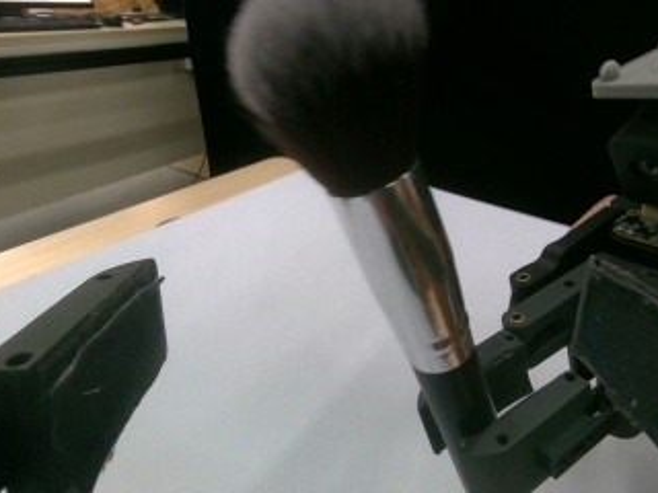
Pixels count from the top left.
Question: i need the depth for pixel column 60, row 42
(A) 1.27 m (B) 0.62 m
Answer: (A) 1.27 m

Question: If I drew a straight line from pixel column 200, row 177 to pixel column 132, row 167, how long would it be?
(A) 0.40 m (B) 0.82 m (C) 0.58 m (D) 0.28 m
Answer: (A) 0.40 m

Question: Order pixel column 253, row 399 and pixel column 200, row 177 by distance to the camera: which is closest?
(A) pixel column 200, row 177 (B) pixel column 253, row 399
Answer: (B) pixel column 253, row 399

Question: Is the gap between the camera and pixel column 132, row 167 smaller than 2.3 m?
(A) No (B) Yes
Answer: (B) Yes

